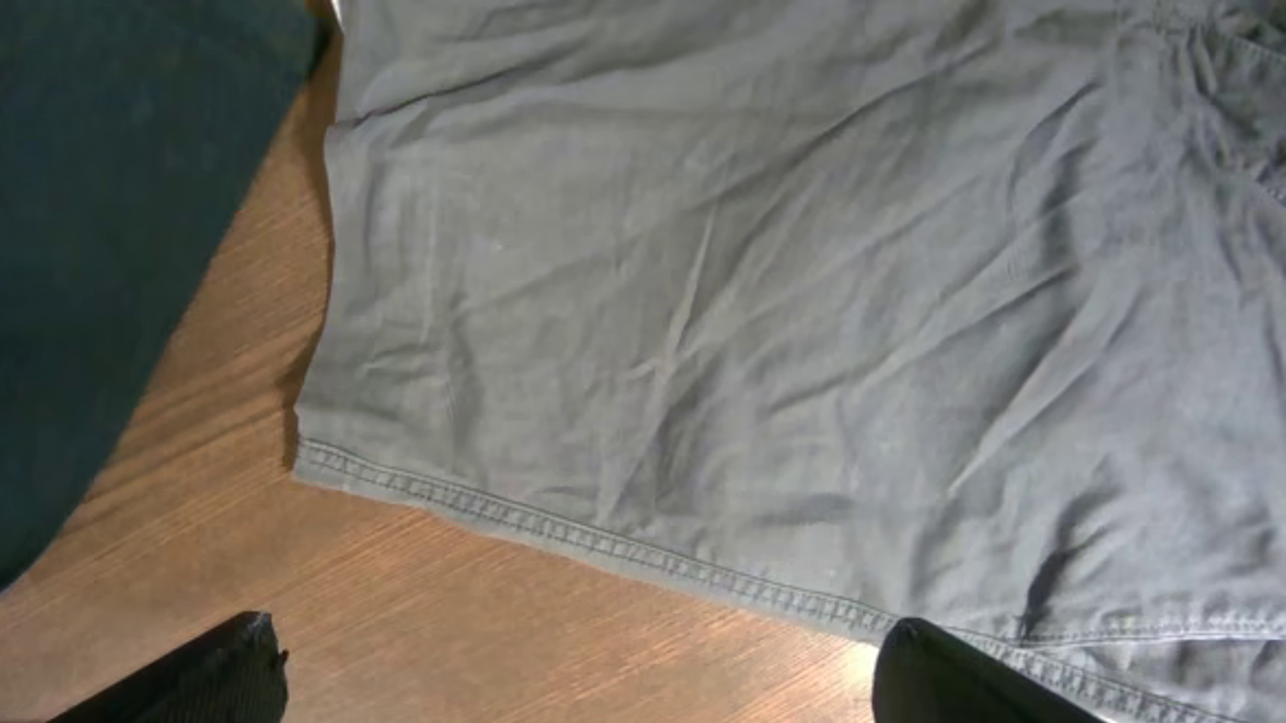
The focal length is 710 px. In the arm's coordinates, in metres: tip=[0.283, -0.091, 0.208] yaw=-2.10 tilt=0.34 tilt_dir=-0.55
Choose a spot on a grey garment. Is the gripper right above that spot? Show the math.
Grey garment: pixel (807, 329)
Spot straight below the gripper: (577, 429)
Gap right in the picture ≈ 0.096 m
Gap up in the picture ≈ 0.044 m
Picture right, in the arm's axes = (cos(yaw), sin(yaw)) = (cos(-2.10), sin(-2.10)) = (-0.505, -0.863)
Picture up, in the arm's axes = (-sin(yaw), cos(yaw)) = (0.863, -0.505)
Move = gap right × picture right + gap up × picture up = 0.096 × (-0.505, -0.863) + 0.044 × (0.863, -0.505) = (-0.011, -0.105) m
Goal = tip + move = (0.283, -0.091) + (-0.011, -0.105) = (0.272, -0.196) m
Distance to move = √((-0.011)² + (-0.105)²) = 0.106 m
Lined up (within 0.02 m)? 0.106 ≥ 0.02, so no
